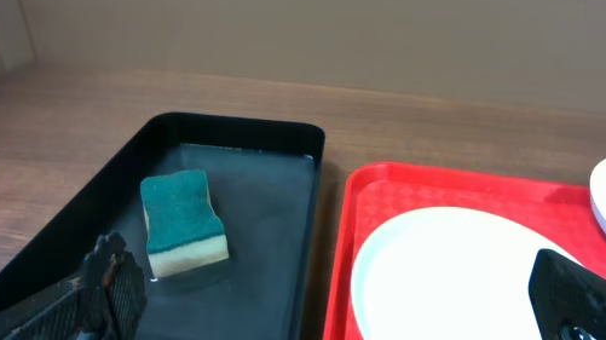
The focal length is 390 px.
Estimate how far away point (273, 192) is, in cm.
37.9
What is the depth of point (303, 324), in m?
0.264
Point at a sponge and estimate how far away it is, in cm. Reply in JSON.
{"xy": [185, 229], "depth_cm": 29.0}
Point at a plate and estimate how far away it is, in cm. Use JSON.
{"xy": [444, 264], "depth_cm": 31.5}
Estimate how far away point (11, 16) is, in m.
0.585
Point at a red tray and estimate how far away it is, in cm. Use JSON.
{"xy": [392, 188], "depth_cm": 39.9}
